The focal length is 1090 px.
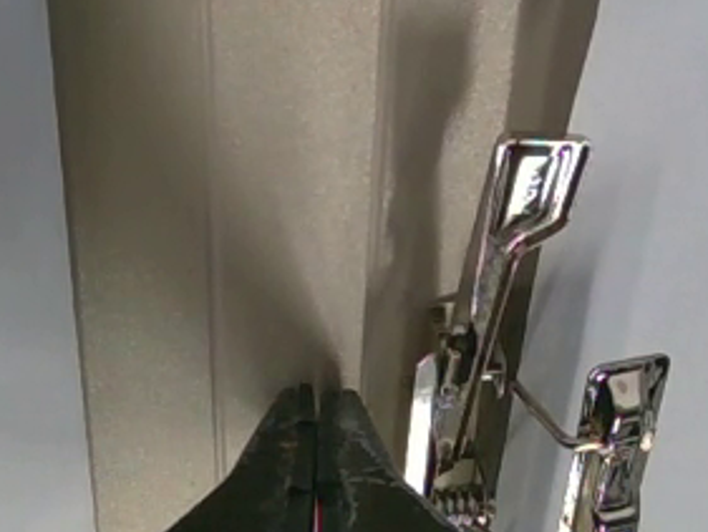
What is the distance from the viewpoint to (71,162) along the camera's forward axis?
13.9 centimetres

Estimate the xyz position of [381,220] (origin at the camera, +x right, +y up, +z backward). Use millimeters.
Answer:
(3, 7, -158)

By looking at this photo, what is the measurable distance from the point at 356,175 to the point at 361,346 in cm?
2.8

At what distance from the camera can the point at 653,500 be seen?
20.0 cm

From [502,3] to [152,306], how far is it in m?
0.06

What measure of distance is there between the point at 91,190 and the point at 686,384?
0.10 meters

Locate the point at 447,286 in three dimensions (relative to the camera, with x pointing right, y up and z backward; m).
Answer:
(0.013, -0.003, -0.166)

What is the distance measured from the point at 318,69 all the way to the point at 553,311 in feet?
0.18

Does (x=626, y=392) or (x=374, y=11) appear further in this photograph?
(x=626, y=392)

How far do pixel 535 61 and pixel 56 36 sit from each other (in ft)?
0.21

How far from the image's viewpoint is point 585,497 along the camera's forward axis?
196mm

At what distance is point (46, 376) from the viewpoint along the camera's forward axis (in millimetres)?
156

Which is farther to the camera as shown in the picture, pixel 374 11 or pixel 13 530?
pixel 13 530

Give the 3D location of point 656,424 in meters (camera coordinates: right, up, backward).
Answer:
(0.051, -0.027, -0.190)

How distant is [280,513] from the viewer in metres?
0.10

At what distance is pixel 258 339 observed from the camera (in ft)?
0.53

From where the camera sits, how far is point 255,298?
0.517ft

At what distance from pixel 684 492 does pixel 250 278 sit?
0.10 meters

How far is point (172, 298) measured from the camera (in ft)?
0.50

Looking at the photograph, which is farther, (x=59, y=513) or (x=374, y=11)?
(x=59, y=513)

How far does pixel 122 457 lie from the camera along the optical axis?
0.543 feet
